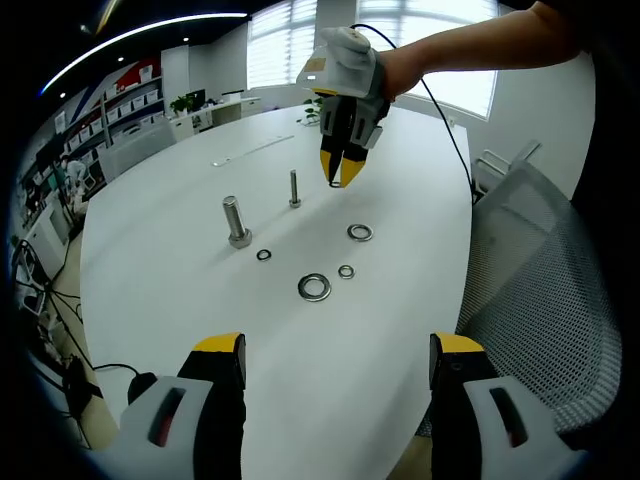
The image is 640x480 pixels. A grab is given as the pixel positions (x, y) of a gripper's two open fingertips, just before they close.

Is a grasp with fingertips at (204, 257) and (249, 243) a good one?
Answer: No

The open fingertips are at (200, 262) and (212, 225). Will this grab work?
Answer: No

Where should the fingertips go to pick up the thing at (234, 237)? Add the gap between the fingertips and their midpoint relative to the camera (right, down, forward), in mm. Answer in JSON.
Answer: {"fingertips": [[215, 226], [255, 216]], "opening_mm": 54, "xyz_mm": [-118, -30, 247]}

